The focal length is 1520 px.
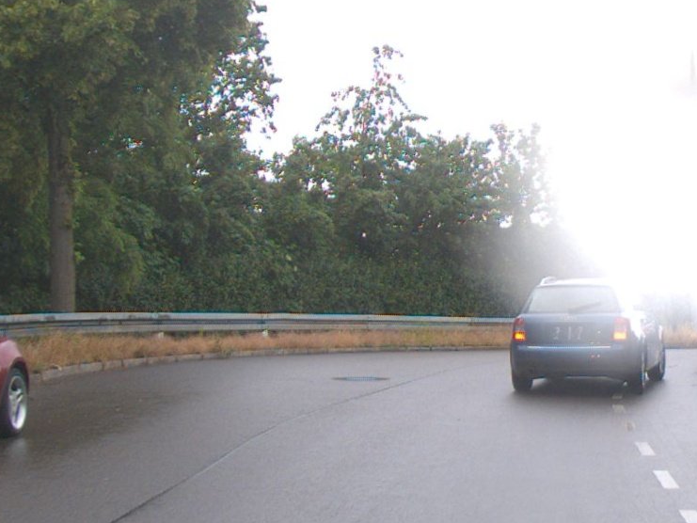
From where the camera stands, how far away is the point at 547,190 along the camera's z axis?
44308 millimetres

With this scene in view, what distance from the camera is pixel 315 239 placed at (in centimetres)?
3768

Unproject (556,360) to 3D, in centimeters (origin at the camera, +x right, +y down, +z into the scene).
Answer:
(255, 116, 1856)

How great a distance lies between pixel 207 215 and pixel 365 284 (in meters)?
5.79

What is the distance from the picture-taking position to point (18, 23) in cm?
2194

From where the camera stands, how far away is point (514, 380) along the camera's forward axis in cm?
1932

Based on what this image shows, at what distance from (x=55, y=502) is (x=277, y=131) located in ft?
96.5

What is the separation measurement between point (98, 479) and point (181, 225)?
71.3 feet

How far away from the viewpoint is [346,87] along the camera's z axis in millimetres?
40121

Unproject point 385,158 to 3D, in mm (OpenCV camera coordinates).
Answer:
(978, -2587, 40180)

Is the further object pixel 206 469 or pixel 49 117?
pixel 49 117

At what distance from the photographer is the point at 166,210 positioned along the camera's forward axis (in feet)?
110

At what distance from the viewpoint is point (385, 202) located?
1482 inches

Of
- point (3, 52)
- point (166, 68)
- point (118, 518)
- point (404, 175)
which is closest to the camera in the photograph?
point (118, 518)

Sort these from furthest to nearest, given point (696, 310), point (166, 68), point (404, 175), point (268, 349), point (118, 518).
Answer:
1. point (696, 310)
2. point (404, 175)
3. point (268, 349)
4. point (166, 68)
5. point (118, 518)

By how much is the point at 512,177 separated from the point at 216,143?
1028cm

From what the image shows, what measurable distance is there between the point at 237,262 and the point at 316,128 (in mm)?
7528

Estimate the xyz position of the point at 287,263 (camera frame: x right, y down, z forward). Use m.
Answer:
(-1.40, 0.05, 35.91)

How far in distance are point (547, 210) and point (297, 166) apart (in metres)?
9.96

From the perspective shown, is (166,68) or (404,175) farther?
(404,175)

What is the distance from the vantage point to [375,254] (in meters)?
39.1

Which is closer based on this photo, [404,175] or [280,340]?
[280,340]

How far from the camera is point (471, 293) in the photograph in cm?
4037
